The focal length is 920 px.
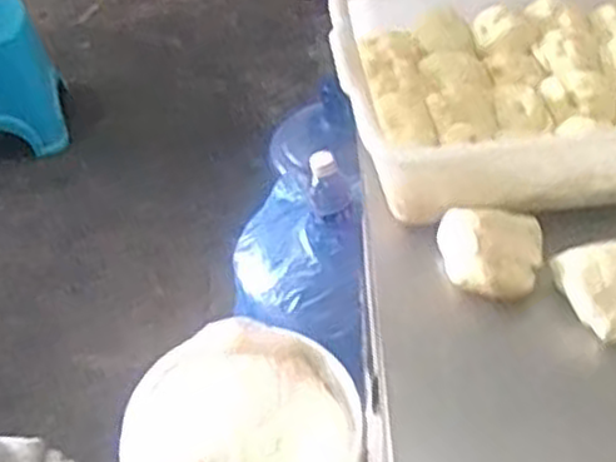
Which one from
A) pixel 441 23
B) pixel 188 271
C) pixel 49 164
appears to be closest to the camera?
pixel 441 23

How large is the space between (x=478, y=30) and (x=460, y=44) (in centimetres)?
2.1

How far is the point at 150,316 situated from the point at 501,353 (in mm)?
1137

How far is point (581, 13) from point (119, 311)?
115.0 centimetres

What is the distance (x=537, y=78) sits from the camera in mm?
808

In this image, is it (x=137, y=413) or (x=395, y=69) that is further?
(x=137, y=413)

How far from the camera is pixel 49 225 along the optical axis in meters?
1.978

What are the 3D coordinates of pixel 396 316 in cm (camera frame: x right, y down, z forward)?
(7.5, 7.2, 78.1)

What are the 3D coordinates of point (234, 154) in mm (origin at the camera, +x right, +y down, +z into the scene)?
(-155, -161, 1952)

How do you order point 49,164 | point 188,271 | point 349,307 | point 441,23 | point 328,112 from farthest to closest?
point 49,164
point 188,271
point 328,112
point 349,307
point 441,23

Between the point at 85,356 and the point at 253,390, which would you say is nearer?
the point at 253,390

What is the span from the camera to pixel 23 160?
2.081 m

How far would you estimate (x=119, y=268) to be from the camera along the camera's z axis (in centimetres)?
177.9

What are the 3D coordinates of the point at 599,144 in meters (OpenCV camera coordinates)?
(0.213, -0.063, 0.678)

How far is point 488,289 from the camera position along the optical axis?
68.0 cm

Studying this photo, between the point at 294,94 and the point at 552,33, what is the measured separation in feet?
5.027

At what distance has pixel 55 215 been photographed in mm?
2001

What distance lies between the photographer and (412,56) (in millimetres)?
836

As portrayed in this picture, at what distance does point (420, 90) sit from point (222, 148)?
1265mm

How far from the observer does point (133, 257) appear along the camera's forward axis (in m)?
1.786

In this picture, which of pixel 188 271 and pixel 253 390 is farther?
pixel 188 271

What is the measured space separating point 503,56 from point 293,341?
1.795 feet

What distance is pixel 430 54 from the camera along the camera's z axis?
0.837m
